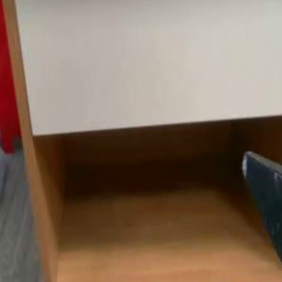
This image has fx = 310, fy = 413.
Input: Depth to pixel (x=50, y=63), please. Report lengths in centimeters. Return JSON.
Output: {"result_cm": 31.2}
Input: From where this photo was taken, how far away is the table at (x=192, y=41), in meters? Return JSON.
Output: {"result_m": 0.326}
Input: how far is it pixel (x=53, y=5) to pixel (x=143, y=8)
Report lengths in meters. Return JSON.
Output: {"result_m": 0.087}
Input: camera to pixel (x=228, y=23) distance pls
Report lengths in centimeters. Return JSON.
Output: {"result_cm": 32.4}
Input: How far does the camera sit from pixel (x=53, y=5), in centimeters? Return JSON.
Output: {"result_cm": 29.3}
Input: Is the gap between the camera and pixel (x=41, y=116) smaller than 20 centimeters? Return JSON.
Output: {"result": false}
